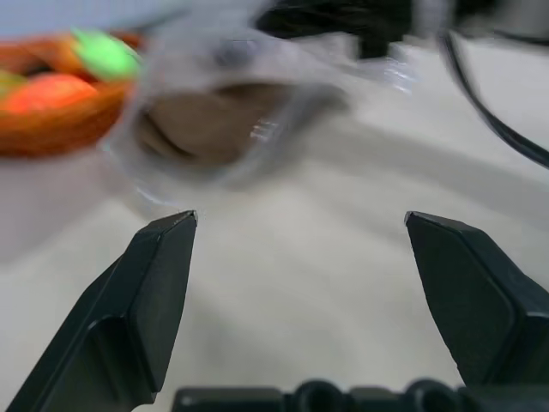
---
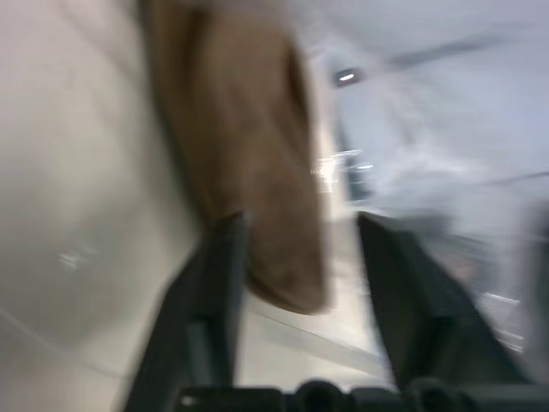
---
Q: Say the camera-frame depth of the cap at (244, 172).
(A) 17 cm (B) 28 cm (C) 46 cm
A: A
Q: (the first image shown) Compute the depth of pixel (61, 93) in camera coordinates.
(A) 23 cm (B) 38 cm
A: B
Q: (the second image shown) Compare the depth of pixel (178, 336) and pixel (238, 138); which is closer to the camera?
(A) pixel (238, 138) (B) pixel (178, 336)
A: B
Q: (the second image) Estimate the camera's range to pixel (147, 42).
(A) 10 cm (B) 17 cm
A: B
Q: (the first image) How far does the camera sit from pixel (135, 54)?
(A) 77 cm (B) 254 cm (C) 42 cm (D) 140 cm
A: C
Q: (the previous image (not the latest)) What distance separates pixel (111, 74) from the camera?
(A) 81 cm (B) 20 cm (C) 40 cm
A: C
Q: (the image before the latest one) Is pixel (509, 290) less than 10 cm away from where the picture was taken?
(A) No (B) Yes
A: B
